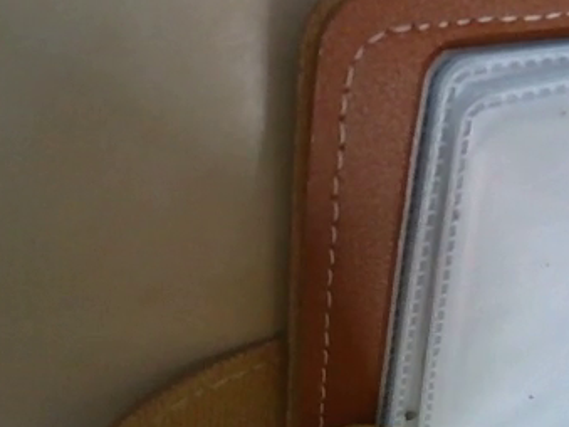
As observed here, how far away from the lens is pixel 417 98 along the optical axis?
6.4 cm

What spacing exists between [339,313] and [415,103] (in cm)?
2.6

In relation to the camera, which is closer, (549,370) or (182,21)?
(182,21)

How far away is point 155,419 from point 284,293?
0.79 inches

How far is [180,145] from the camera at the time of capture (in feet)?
0.21

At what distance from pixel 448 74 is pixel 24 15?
1.44 inches

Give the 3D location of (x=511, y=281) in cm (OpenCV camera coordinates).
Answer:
(2.9, 0.9, 8.1)

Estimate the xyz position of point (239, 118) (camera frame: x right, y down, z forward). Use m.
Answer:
(-0.004, -0.009, 0.064)

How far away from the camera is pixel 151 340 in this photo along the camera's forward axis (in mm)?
73

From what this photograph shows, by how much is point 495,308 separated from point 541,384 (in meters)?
0.02

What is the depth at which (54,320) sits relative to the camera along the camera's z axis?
67 millimetres

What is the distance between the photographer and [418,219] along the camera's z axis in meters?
0.07

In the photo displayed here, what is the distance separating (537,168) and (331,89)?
28mm

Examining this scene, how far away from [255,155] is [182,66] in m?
0.01

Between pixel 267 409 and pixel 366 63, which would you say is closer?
pixel 366 63

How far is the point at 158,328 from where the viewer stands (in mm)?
73

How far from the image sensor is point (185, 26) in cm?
5.7

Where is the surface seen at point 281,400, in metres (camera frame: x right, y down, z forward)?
(0.000, 0.023, 0.083)

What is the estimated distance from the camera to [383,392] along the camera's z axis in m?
0.09

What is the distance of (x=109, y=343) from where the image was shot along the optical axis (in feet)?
0.23
